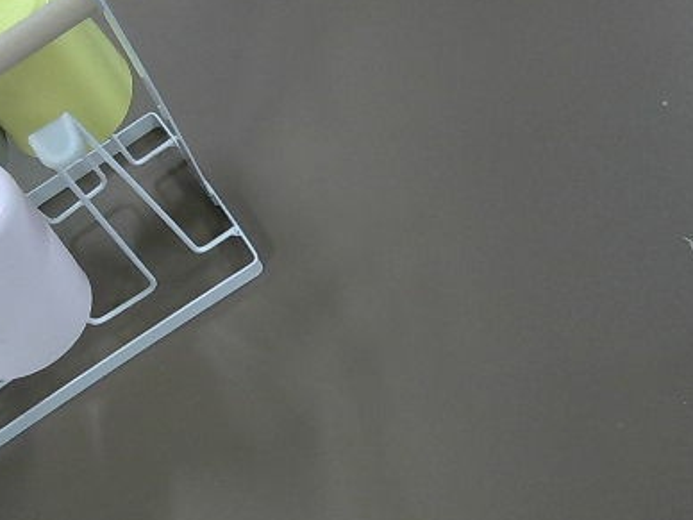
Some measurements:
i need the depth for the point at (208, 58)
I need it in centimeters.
54.3 centimetres
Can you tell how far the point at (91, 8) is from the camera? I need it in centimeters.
34.3 centimetres
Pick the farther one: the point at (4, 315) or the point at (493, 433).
the point at (493, 433)
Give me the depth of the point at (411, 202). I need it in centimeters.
47.9 centimetres
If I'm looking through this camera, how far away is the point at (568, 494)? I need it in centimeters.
40.1 centimetres
